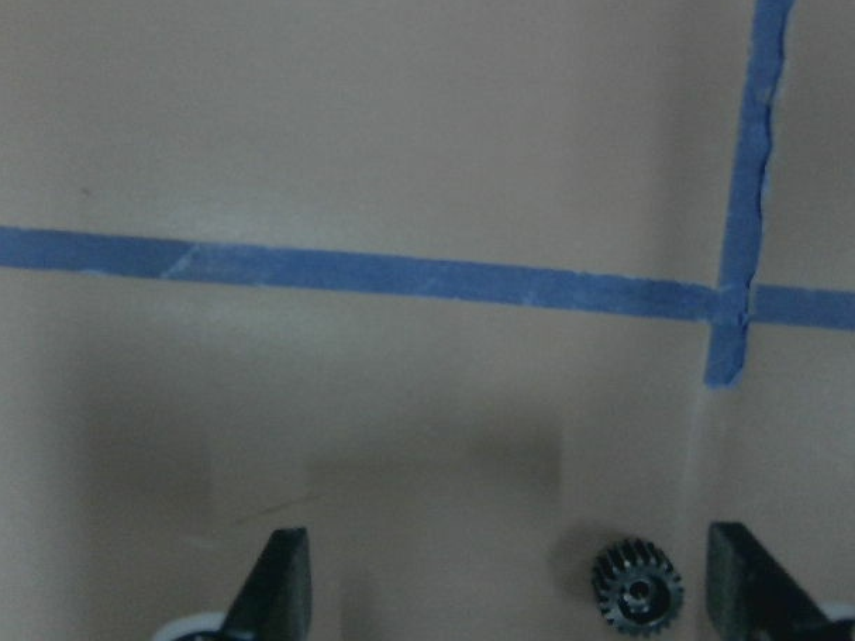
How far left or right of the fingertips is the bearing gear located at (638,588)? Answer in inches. Right: 1.4 inches
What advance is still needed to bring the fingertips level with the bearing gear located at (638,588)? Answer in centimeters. Roughly 1.0 centimeters
